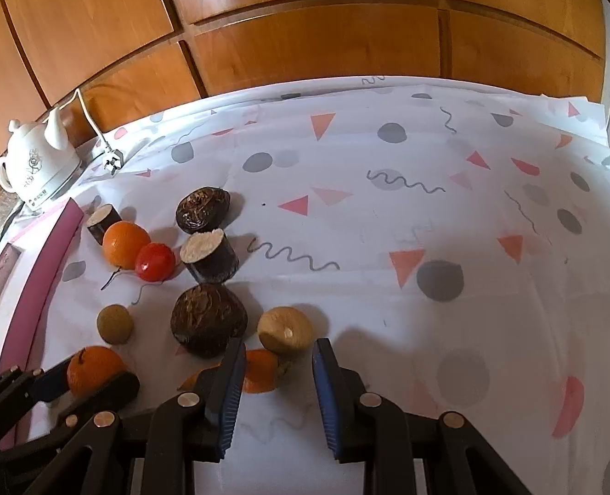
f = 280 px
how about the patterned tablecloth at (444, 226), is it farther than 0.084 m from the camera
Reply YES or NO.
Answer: YES
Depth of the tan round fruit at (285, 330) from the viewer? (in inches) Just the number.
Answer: 5.0
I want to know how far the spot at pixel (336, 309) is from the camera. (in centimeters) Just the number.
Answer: 15.4
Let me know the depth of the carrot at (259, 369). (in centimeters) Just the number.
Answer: 11.9
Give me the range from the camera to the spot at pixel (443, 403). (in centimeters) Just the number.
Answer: 10.8
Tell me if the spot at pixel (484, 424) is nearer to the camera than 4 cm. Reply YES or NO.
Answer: NO
